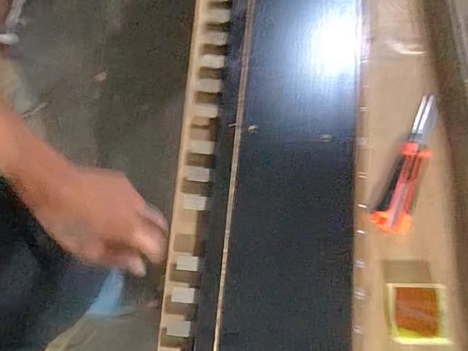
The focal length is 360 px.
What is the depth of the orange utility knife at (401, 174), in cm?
49.2
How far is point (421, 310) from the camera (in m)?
0.438
